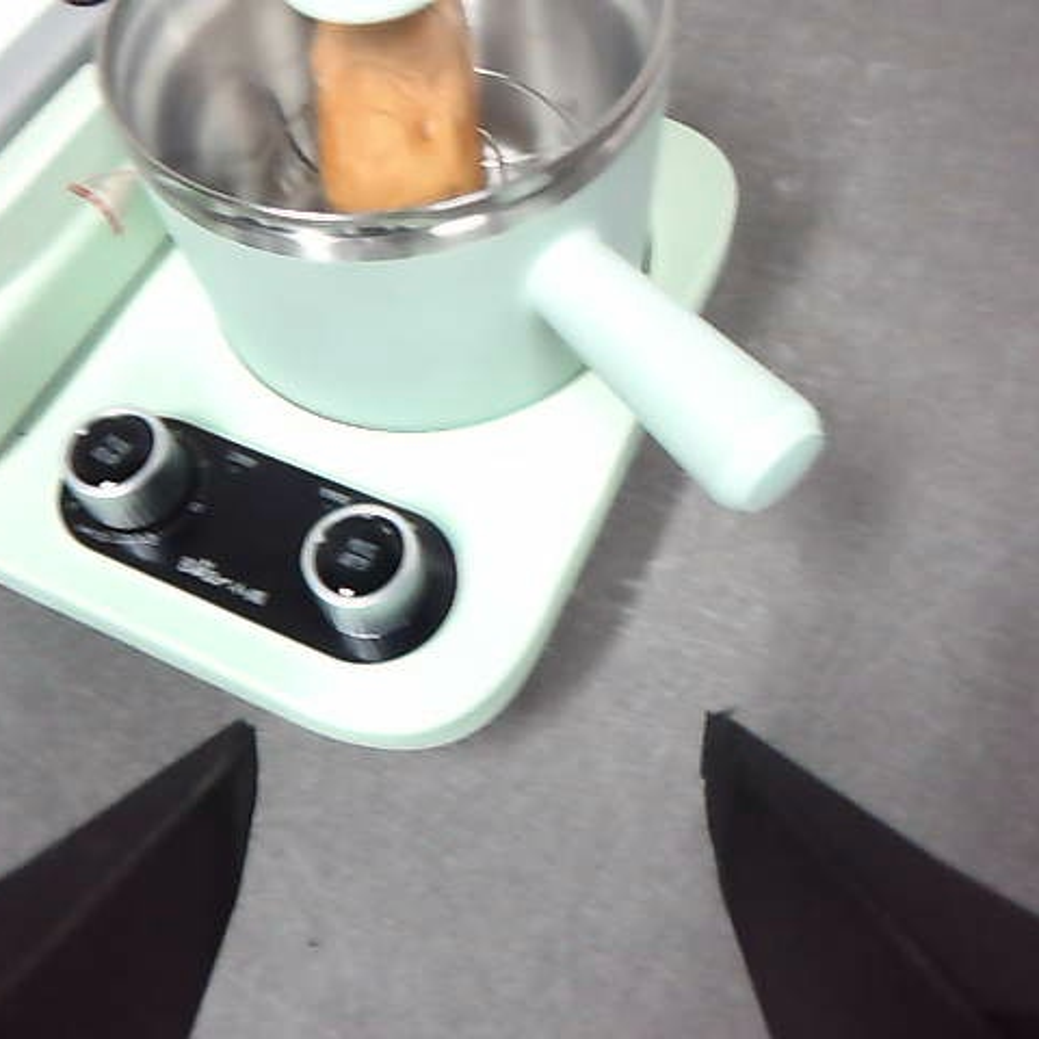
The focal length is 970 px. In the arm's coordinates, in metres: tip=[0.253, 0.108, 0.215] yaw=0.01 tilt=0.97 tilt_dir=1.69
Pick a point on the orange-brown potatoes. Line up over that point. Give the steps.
Orange-brown potatoes: pixel (395, 111)
Where the gripper would land: (571, 988)
Gap right in the image ~ -0.029 m
Gap up in the image ~ 0.193 m
Image right, in the arm's axes = (cos(yaw), sin(yaw)) = (cos(0.01), sin(0.01)) = (1.000, 0.010)
Image up, in the arm's axes = (-sin(yaw), cos(yaw)) = (-0.010, 1.000)
Move = gap right * image right + gap up * image up = -0.029 * (1.000, 0.010) + 0.193 * (-0.010, 1.000) = (-0.031, 0.193) m
Goal = tip + move = (0.253, 0.108) + (-0.031, 0.193) = (0.222, 0.301) m
Distance to move = sqrt((-0.031)**2 + 0.193**2) = 0.195 m
Lined up to begin with (within 0.02 m)? 0.195 >= 0.02, so no
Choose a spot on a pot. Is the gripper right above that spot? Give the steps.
Pot: pixel (414, 284)
Where the gripper would land: (571, 988)
Gap right in the image ~ -0.025 m
Gap up in the image ~ 0.145 m
Image right, in the arm's axes = (cos(yaw), sin(yaw)) = (cos(0.01), sin(0.01)) = (1.000, 0.010)
Image up, in the arm's axes = (-sin(yaw), cos(yaw)) = (-0.010, 1.000)
Move = gap right * image right + gap up * image up = -0.025 * (1.000, 0.010) + 0.145 * (-0.010, 1.000) = (-0.026, 0.145) m
Goal = tip + move = (0.253, 0.108) + (-0.026, 0.145) = (0.227, 0.253) m
Distance to move = sqrt((-0.026)**2 + 0.145**2) = 0.147 m
Lined up (within 0.02 m)? 0.147 >= 0.02, so no
